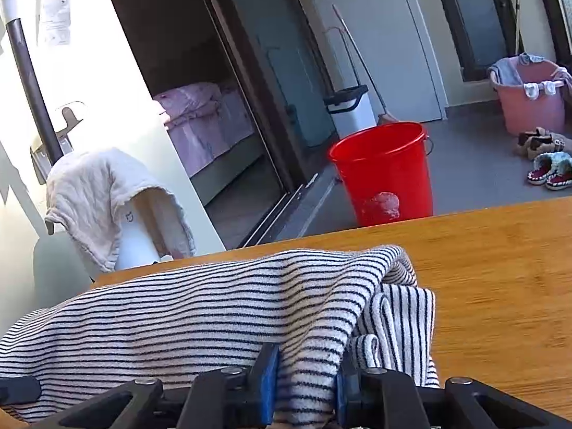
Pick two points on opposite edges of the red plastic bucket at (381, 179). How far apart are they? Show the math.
Actual span ≈ 28.4 cm
Opposite edges: (341, 180), (428, 167)
Span in pixels = √((428 − 341)² + (180 − 167)²) = 88 px
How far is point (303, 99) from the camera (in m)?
2.16
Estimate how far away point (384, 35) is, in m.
2.02
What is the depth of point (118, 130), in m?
0.81
